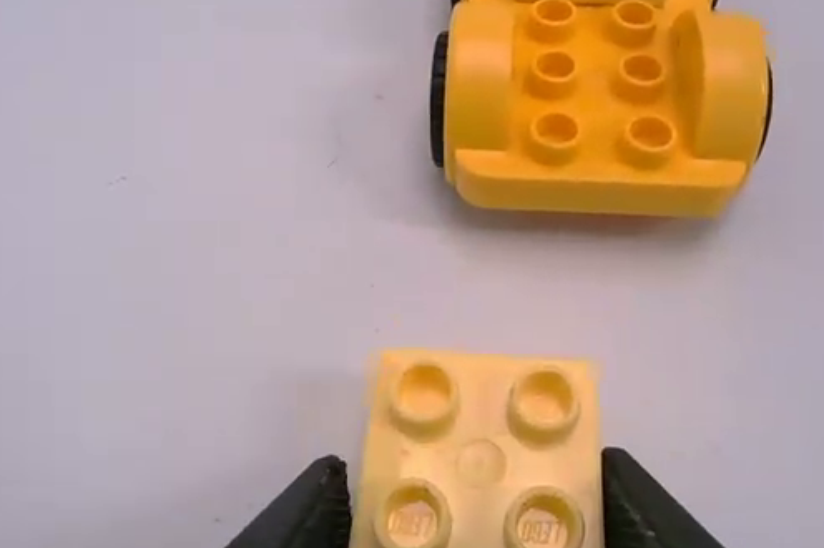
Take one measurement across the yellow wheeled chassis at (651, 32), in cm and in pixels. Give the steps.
Physical size ≈ 5.6 cm
Opposite edges: (449, 24), (763, 37)
Apparent size = √((763 - 449)² + (37 - 24)²) = 314 px
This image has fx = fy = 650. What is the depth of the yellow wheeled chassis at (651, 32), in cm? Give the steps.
Distance from the camera = focal length · physical size / apparent size = 650 · 5.6 / 314 = 11.6 cm
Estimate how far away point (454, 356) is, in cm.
9.3
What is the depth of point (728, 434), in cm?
10.7
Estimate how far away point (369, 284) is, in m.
0.123
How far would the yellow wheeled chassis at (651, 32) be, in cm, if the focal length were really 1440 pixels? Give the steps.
Distance from the camera = focal length · physical size / apparent size = 1440 · 5.6 / 314 = 25.7 cm
